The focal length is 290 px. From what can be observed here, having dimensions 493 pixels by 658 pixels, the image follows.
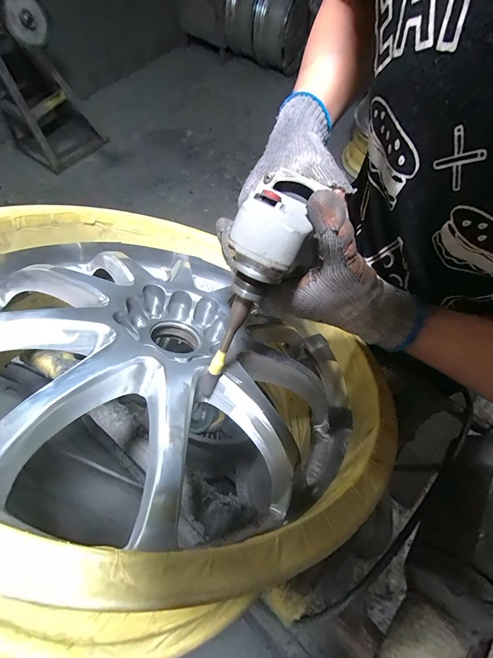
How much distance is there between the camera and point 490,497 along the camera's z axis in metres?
0.336

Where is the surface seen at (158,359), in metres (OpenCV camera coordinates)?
(-0.082, 0.028, 0.273)

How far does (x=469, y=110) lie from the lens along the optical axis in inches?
7.25

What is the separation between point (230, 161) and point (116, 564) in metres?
1.869

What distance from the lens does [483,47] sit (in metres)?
0.162

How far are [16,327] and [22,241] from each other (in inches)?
6.55

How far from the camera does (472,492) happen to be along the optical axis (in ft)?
1.135

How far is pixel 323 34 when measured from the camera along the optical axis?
31.0 cm

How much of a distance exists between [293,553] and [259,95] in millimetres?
2265

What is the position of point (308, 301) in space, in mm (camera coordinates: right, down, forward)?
(53, -23, 249)

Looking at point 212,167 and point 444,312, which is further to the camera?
point 212,167

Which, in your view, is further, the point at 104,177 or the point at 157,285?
the point at 104,177

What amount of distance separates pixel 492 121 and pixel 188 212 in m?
1.512

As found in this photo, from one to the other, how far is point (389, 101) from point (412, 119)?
1.14 inches

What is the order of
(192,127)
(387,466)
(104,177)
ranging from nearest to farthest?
1. (387,466)
2. (104,177)
3. (192,127)

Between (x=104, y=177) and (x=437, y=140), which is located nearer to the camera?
(x=437, y=140)

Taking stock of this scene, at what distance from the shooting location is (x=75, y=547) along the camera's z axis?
13.4cm

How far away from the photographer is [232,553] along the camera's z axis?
0.153 meters

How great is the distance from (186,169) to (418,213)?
66.57 inches

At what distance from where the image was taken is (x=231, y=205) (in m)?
1.539

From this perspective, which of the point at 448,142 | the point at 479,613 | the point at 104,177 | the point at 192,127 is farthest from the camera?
the point at 192,127

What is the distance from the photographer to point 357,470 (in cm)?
23.3

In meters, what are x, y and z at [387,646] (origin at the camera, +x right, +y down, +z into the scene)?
(0.146, 0.328, 0.302)
